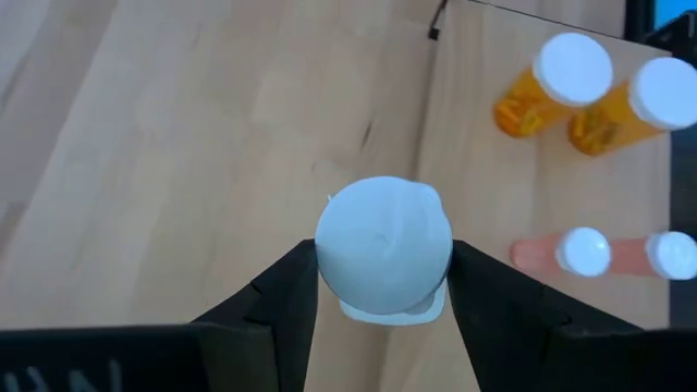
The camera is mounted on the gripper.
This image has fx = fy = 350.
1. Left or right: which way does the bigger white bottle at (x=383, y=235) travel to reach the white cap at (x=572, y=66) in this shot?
Right.
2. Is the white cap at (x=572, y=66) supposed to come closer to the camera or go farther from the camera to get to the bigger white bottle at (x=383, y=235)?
Closer.
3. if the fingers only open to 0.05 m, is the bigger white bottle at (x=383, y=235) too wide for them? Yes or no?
No.
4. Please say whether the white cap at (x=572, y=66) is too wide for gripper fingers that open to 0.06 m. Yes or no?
No.
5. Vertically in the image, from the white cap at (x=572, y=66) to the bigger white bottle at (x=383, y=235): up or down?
Down.
